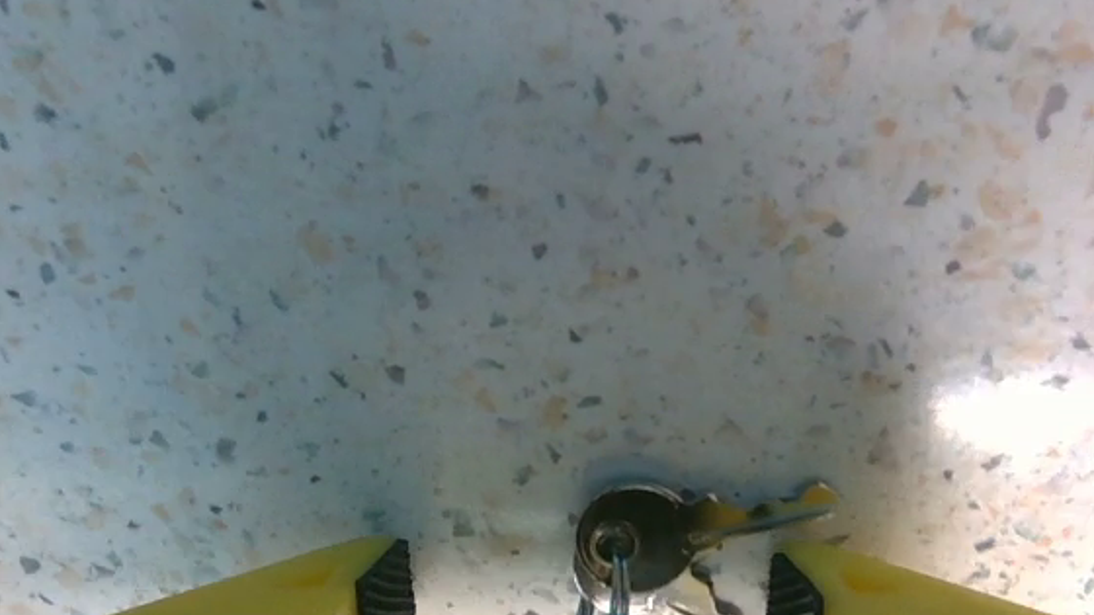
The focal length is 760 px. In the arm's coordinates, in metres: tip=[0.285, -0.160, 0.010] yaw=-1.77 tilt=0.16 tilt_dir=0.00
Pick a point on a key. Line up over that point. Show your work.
Key: at (676, 532)
Spot straight below the gripper: (584, 578)
Offset right in the image ≈ 0.011 m
Offset up in the image ≈ 0.008 m
Image right, in the arm's axes = (cos(yaw), sin(yaw)) = (cos(-1.77), sin(-1.77)) = (-0.198, -0.980)
Image up, in the arm's axes = (-sin(yaw), cos(yaw)) = (0.980, -0.198)
Move = offset right × image right + offset up × image up = 0.011 × (-0.198, -0.980) + 0.008 × (0.980, -0.198) = (0.006, -0.012) m
New position = tip + move = (0.285, -0.160) + (0.006, -0.012) = (0.291, -0.172) m
Distance to move = √(0.006² + (-0.012)²) = 0.013 m
Lined up before moving (within 0.02 m)? 0.013 < 0.02, so yes
